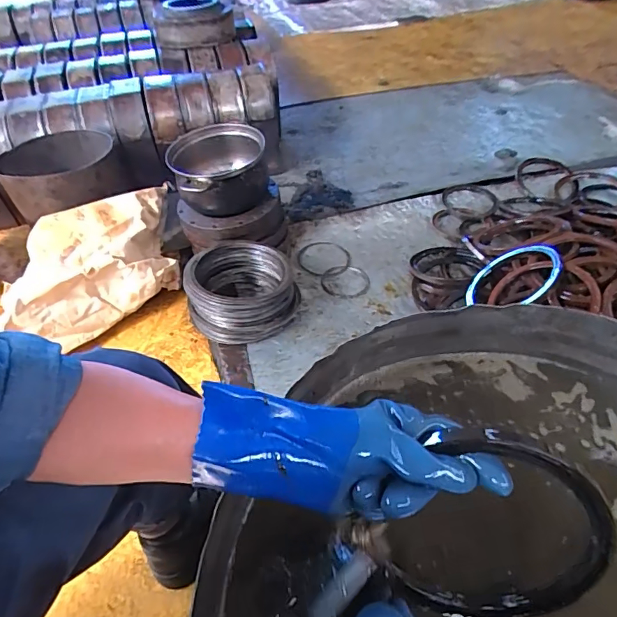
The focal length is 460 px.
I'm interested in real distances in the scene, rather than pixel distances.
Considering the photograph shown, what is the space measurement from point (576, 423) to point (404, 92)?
2108 mm

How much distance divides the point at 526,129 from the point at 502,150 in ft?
0.881

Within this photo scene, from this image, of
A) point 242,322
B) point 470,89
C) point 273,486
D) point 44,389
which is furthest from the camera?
point 470,89

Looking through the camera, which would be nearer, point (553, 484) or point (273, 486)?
point (273, 486)

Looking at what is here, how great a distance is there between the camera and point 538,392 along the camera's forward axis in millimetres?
562

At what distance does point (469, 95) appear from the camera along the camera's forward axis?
2196mm

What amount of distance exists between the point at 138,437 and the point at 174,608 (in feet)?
1.631

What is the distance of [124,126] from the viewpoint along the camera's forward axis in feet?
4.712

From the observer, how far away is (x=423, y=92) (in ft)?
7.336

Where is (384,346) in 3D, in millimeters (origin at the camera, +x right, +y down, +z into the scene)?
(92, 46, 553)

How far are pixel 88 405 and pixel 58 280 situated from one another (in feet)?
2.494

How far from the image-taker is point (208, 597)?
14.31 inches

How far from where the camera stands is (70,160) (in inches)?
49.24

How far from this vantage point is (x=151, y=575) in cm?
70.8

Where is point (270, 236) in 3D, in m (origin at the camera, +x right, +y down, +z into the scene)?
(-0.092, -0.175, 1.108)

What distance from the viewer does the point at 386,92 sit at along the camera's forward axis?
2345 millimetres

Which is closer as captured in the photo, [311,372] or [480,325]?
[311,372]

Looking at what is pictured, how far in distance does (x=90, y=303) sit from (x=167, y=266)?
192 mm

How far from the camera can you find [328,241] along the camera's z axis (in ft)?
4.049

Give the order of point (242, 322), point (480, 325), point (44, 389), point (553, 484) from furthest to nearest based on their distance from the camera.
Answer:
point (242, 322) → point (480, 325) → point (553, 484) → point (44, 389)

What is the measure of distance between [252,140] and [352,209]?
37.3 centimetres

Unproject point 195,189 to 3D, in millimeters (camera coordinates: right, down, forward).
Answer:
(-252, -264, 1016)

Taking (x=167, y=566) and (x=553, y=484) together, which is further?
(x=167, y=566)
